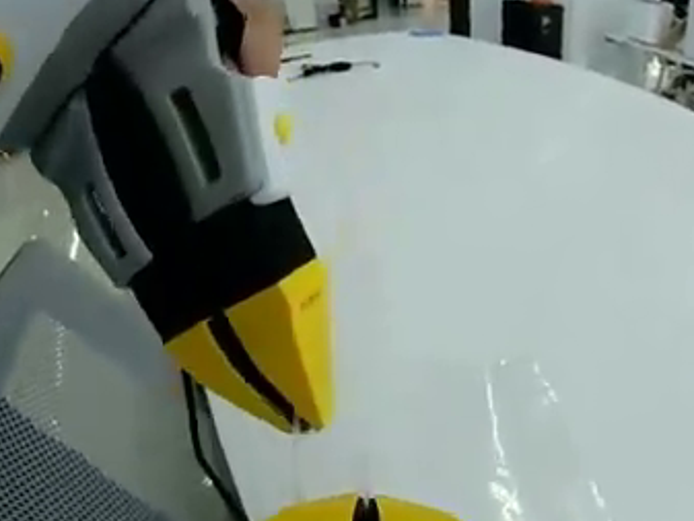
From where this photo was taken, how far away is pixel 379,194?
51.9 centimeters.
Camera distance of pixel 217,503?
24.8 centimeters.
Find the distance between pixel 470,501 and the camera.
22.1 centimeters.
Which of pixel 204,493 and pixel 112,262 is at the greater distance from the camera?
Pixel 204,493.
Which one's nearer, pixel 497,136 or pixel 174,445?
Pixel 174,445.
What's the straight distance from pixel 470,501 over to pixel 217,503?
16.2 centimeters.
